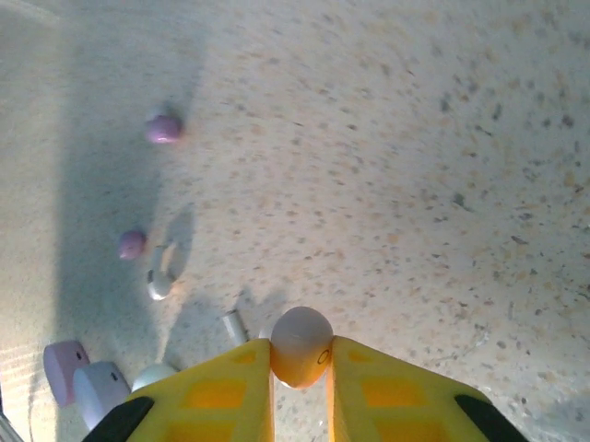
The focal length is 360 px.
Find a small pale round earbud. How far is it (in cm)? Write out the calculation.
Pixel: (300, 342)
Edge pixels: (301, 307), (301, 388)
Apparent size = 388 - 307 = 81 px
Physical size ~ 1.9 cm
Depth = focal length * physical size / apparent size = 360 * 1.9 / 81 = 8.4 cm
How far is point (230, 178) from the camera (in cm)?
18.6
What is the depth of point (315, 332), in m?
0.083
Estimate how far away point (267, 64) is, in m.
0.164
